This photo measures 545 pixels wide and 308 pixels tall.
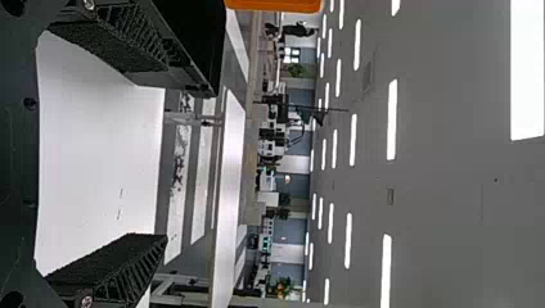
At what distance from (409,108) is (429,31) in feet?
3.27

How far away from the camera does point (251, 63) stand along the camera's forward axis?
6.70 metres

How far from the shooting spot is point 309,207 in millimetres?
13067

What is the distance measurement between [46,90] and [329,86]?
10.80 meters

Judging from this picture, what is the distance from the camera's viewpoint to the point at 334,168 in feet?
29.26

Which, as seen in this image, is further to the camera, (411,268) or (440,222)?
(411,268)

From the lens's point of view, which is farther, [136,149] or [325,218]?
[325,218]

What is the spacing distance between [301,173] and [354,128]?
666.7cm

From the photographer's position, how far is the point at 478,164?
240.1 centimetres

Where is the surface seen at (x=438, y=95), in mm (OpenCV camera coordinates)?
(1880, -648, 3130)

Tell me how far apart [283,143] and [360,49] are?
4.68 metres

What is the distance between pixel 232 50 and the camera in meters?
4.79

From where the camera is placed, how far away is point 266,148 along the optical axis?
9.61 meters

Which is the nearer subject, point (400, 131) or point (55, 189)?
point (55, 189)

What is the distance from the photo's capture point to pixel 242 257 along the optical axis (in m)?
8.04

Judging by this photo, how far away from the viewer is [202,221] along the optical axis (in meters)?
3.68

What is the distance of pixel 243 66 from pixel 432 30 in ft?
12.28

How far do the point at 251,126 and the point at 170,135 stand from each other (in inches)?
194.87

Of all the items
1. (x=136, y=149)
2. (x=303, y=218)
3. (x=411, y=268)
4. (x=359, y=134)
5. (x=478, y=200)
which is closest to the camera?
(x=136, y=149)

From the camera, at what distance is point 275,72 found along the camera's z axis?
943.9 centimetres

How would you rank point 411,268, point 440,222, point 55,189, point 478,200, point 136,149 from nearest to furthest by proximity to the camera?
point 55,189 → point 136,149 → point 478,200 → point 440,222 → point 411,268

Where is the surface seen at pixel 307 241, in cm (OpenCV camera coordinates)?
(160.2, 407.1, 1267.0)

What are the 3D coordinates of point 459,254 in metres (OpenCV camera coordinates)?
(1.740, 0.954, 2.572)
